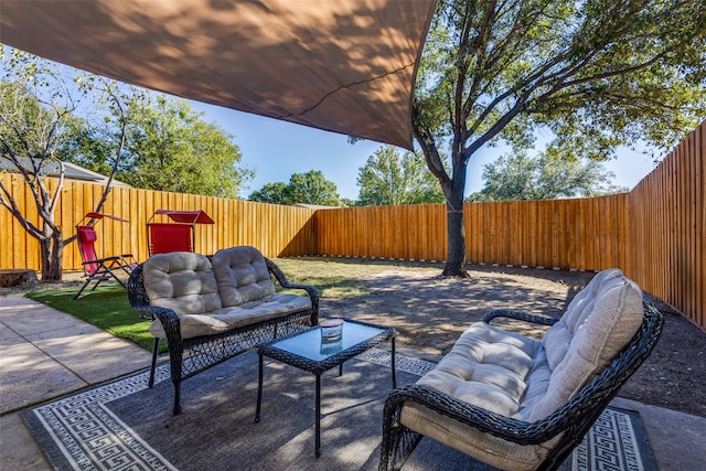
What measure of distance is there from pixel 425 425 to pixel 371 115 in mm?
1962

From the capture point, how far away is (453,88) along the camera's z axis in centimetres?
669

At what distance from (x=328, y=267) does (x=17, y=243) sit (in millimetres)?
6228

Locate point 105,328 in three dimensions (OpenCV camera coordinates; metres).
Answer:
(-2.47, 0.93, 3.28)

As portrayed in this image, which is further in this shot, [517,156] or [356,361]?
[517,156]

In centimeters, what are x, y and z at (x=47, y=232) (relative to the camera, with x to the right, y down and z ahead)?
(-548, -6, 589)

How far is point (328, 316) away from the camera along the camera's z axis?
12.6 ft

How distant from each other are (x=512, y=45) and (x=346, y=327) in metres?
6.24

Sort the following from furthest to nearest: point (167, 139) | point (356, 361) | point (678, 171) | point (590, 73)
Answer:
point (167, 139) → point (590, 73) → point (678, 171) → point (356, 361)

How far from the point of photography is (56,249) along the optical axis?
5949mm

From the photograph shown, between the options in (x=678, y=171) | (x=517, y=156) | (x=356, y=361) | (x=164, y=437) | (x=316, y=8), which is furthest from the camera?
(x=517, y=156)

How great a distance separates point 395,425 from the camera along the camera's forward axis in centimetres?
124

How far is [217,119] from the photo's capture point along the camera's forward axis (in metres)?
19.9

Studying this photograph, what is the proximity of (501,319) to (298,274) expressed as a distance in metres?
4.59

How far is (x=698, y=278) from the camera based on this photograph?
2977mm

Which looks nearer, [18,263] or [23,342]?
[23,342]

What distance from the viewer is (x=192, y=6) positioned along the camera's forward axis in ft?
4.18

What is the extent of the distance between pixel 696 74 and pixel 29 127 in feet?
36.6

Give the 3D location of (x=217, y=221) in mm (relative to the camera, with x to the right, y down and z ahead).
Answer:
(-3930, -417, 9539)

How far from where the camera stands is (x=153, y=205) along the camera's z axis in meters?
8.01

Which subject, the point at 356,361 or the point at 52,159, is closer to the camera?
the point at 356,361

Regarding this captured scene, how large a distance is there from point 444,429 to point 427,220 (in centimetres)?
912

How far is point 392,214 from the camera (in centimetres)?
1074
